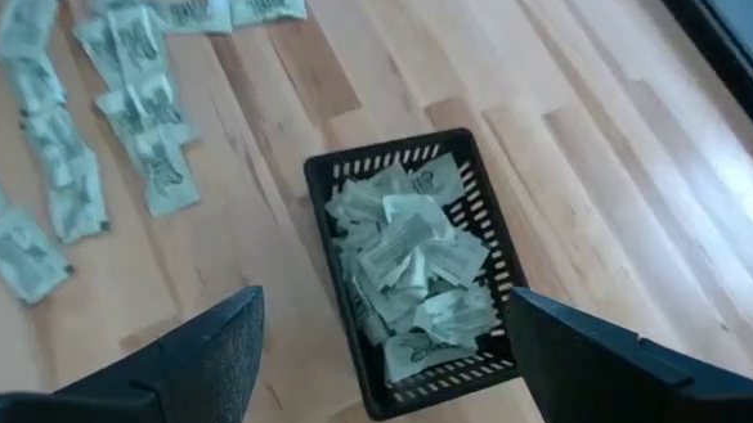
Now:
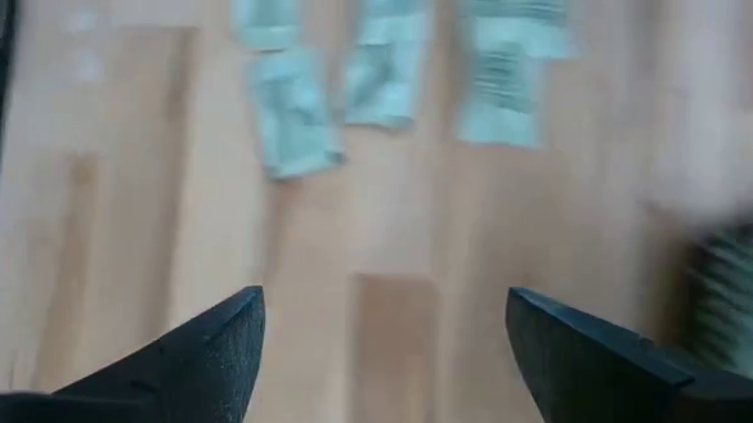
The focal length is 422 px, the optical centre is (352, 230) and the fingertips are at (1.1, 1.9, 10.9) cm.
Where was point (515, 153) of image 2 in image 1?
[193, 207]
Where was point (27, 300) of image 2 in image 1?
out of view
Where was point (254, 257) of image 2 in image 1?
[35, 367]
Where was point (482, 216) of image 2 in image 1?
[191, 256]
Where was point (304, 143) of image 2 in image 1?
[40, 270]
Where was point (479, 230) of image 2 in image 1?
[194, 265]
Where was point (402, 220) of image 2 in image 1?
[136, 287]
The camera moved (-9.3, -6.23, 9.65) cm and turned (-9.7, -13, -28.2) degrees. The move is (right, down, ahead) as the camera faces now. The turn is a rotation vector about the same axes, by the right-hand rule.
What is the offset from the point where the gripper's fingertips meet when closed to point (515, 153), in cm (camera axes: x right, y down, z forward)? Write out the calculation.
Same point in image 1: (193, 207)
Lens distortion: small
Corrected for the turn = (193, 207) rotated by (9.7, 13, 28.2) degrees = (334, 90)
Shift in x = 334 − 515 = -181 px
Pixels from centre = 334 − 352 = -18 px
Depth = (focal length × move right − pixels from centre × move ahead) / shift = (422 × (-9.3) − (-18) × 9.65) / (-181) = (-3924.6 − (-173.7)) / (-181) = -3750.9 / (-181) = 20.7 cm
Right of the camera = (x − centre x) × depth / focal length = (515 − 352) × 20.7 / 422 = 8.0 cm
Down from the camera = (y − centre y) × depth / focal length = (153 − 230) × 20.7 / 422 = -3.8 cm
From the fingertips = (right, down, depth) − fingertips = (8.0, -3.8, 20.7) − (1.1, 1.9, 10.9) = (6.9, -5.7, 9.8) cm
Would closing now pinch that exact spot? no
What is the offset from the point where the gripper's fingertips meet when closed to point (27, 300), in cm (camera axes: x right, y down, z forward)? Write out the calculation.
Same point in image 1: out of view, so can't triangulate
Depth by eye ≈ 20.3 cm
Right of the camera ≈ -15.9 cm
Down from the camera ≈ 3.4 cm
From the fingertips = (right, down, depth) − fingertips = (-15.9, 3.4, 20.3) − (1.1, 1.9, 10.9) = (-17.0, 1.5, 9.4) cm
Would closing now pinch that exact spot? no
